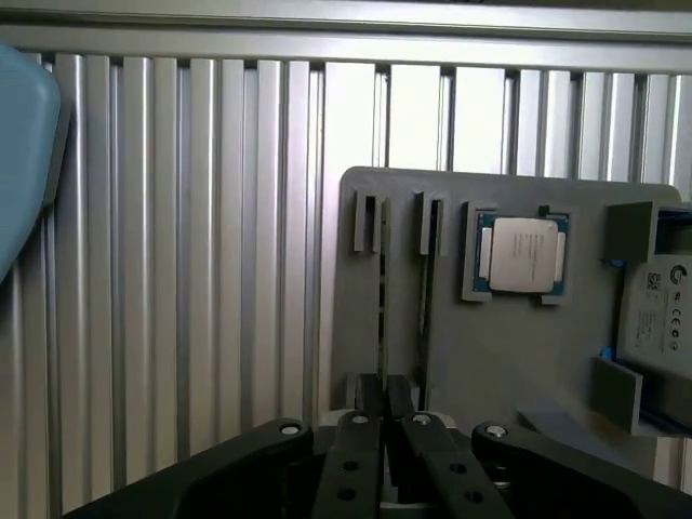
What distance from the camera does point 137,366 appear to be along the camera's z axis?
261 mm

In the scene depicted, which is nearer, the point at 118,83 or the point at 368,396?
the point at 368,396

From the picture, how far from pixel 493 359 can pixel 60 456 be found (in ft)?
0.910

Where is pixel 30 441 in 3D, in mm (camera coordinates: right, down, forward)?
(-196, 110, 262)

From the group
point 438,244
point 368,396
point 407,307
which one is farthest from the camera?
point 407,307

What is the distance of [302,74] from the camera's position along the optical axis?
0.841 feet

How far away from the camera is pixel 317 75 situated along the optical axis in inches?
10.25

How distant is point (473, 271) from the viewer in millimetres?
244

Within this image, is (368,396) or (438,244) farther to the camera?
(438,244)

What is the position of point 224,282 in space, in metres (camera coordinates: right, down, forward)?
(-0.074, 0.011, 0.261)

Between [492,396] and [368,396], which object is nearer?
[368,396]

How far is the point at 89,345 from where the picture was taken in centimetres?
26.1

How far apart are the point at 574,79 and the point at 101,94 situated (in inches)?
11.46

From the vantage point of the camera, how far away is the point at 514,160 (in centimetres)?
26.2

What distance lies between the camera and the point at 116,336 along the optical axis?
263 millimetres

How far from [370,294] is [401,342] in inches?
1.36

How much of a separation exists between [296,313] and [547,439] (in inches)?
7.21

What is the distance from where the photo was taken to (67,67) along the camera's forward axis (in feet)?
0.825

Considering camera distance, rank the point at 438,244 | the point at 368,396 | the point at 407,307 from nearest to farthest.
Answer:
the point at 368,396, the point at 438,244, the point at 407,307

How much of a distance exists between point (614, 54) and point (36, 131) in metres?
0.334

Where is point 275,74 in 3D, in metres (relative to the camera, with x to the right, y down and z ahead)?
(-0.042, -0.115, 0.256)

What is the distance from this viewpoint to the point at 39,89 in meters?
0.216

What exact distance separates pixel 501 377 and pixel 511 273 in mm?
67
